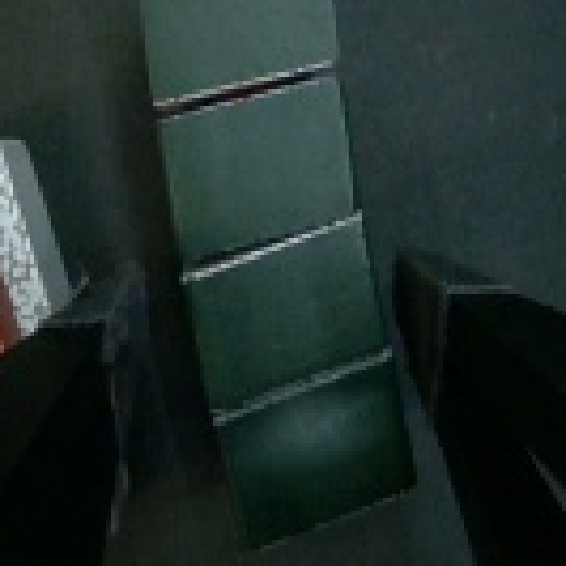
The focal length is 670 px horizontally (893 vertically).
**Question:** Does pixel (74, 223) lie beyond 8.8 centimetres of the camera?
**Answer:** Yes.

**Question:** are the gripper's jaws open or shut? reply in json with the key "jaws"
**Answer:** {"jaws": "open"}

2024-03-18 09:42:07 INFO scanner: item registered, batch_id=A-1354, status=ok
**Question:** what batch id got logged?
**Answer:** it's A-1354

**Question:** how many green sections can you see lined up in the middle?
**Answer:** there are four green sections in view.

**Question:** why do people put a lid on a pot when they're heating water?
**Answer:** a lid keeps the heat in so the water boils faster.

**Question:** 20 centimetres — is the spot @ (270, 219) closer than that to the camera?
**Answer:** Yes.

**Question:** between pixel (142, 559) and pixel (304, 189) which is further from camera
Tell me briefly.
**Answer:** Farther: pixel (142, 559)

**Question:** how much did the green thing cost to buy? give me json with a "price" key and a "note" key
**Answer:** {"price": null, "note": "can't tell the price from a photo"}

